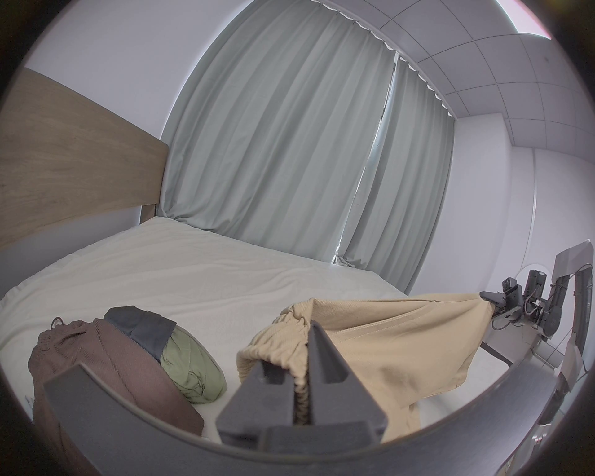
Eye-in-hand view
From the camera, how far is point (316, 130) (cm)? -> 105.3
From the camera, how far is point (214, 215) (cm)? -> 101.6
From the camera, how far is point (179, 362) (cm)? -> 18.8
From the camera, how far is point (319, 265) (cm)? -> 120.4
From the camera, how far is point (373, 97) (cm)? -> 108.7
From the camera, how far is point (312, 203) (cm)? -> 120.5
